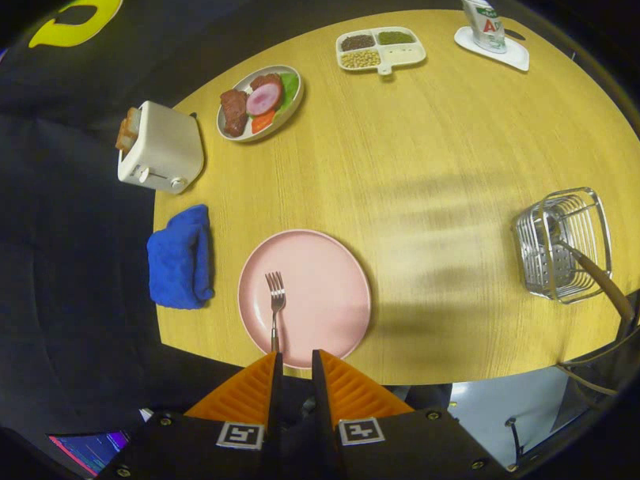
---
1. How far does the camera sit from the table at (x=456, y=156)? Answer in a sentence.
Measured from the camera, the table at (x=456, y=156) is 28.5 centimetres away.
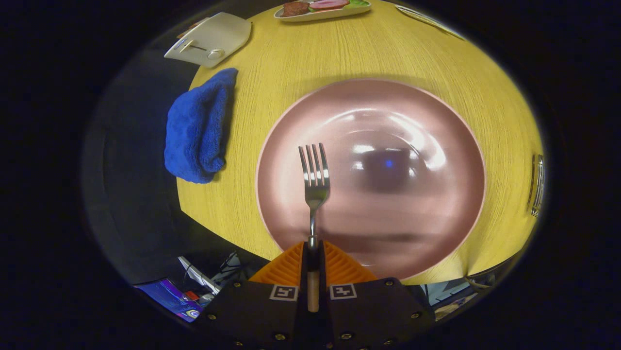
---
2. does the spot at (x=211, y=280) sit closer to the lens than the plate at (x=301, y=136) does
no
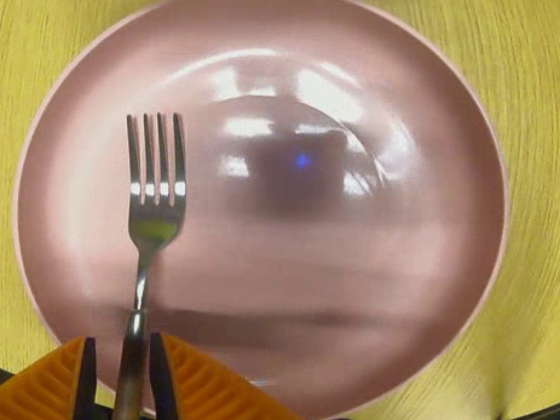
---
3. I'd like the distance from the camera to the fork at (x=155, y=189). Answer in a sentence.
The z-distance from the camera to the fork at (x=155, y=189) is 15.9 centimetres.
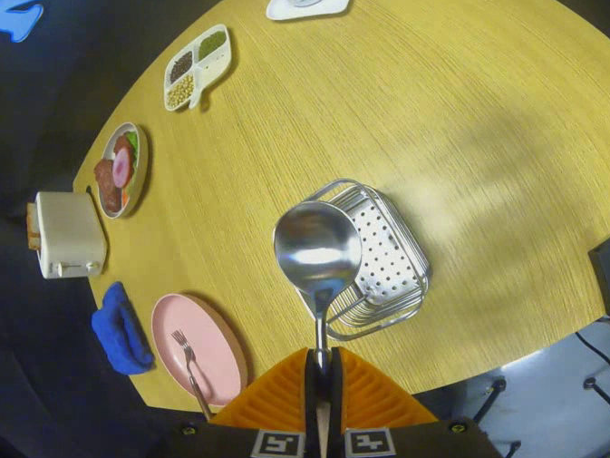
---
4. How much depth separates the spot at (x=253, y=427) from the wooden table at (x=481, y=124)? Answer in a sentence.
Relative to the spot at (x=253, y=427), the wooden table at (x=481, y=124) is further back by 15.1 centimetres.
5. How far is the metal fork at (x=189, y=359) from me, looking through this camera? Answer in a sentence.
The metal fork at (x=189, y=359) is at a depth of 40.2 centimetres.
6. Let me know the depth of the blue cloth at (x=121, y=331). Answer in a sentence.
The blue cloth at (x=121, y=331) lies at roughly 45.7 centimetres from the camera.
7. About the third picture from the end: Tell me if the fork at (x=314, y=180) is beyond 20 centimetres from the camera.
no
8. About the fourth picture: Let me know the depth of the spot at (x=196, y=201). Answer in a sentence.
The estimated depth of the spot at (x=196, y=201) from the camera is 40.4 centimetres.
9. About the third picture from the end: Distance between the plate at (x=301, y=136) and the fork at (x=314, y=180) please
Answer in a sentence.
The straight-line distance between the plate at (x=301, y=136) and the fork at (x=314, y=180) is 4.7 centimetres.
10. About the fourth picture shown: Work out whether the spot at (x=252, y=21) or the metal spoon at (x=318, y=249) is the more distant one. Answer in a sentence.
In terms of distance to the camera, between the spot at (x=252, y=21) and the metal spoon at (x=318, y=249) the larger belongs to the spot at (x=252, y=21).
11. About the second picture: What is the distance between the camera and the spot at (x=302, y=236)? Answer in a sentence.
The range from the camera to the spot at (x=302, y=236) is 15.2 centimetres.
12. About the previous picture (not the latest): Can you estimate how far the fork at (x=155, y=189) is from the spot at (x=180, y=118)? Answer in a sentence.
A string stretched from the spot at (x=180, y=118) to the fork at (x=155, y=189) would measure 3.6 centimetres.
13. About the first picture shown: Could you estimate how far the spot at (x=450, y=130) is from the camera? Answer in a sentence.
The spot at (x=450, y=130) sits 29.1 centimetres from the camera.
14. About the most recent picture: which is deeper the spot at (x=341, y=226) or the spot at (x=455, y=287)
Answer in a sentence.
Of the pair the spot at (x=341, y=226) and the spot at (x=455, y=287), the one farther out is the spot at (x=455, y=287).
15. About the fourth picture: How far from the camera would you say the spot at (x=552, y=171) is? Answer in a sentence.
The depth of the spot at (x=552, y=171) is 18.9 centimetres.
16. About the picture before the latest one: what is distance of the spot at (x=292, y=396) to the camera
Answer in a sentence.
From the lens, the spot at (x=292, y=396) is about 16.2 centimetres away.
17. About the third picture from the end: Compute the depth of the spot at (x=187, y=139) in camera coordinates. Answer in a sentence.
In camera coordinates, the spot at (x=187, y=139) has a depth of 14.3 centimetres.
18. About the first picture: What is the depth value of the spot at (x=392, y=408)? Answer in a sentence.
The range from the camera to the spot at (x=392, y=408) is 7.8 centimetres.
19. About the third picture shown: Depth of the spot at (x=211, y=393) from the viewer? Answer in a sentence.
The camera is separated from the spot at (x=211, y=393) by 10.4 centimetres.
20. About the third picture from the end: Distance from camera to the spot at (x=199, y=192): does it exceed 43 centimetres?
no
